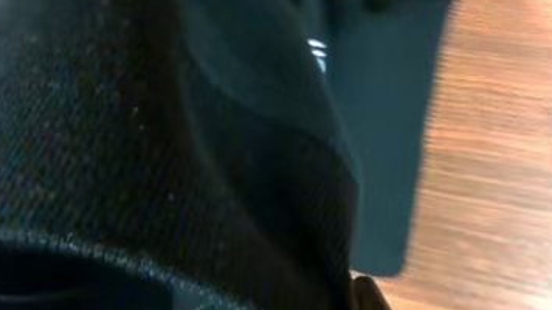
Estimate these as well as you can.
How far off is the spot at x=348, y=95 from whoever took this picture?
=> 9.5 inches
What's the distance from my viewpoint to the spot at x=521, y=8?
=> 8.2 inches
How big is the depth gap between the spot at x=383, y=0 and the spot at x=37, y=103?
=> 5.2 inches
